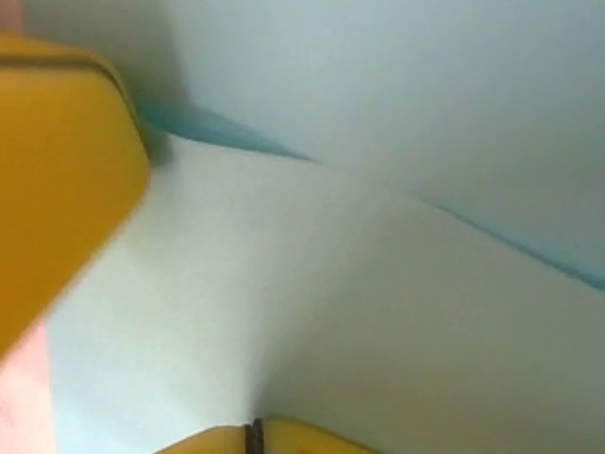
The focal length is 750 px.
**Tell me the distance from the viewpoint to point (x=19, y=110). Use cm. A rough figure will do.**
7 centimeters

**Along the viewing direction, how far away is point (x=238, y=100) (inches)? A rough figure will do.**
3 inches

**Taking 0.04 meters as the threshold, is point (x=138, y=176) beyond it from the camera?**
Yes

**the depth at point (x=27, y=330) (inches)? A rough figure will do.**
3 inches

